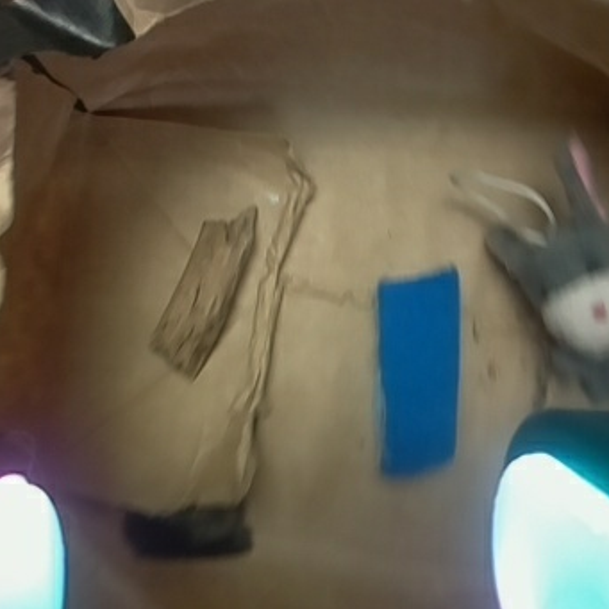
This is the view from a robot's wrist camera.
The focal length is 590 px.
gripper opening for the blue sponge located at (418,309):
2.7 cm
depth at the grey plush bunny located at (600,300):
16.1 cm
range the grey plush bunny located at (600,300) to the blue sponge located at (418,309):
5.9 cm
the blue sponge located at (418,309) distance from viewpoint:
20.6 cm
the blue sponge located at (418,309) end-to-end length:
6.7 cm
